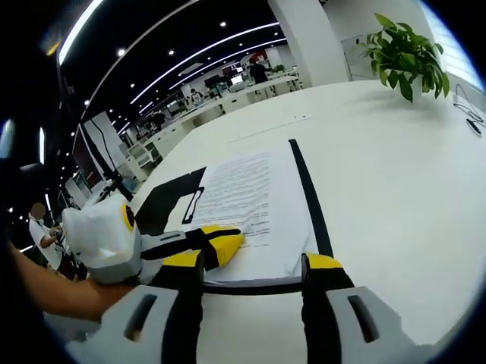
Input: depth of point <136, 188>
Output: around 2.96 m
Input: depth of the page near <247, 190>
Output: around 0.26 m
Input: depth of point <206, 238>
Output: around 0.18 m
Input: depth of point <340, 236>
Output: around 0.15 m
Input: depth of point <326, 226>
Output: around 0.17 m
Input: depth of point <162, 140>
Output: around 2.47 m
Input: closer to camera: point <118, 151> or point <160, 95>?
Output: point <118, 151>
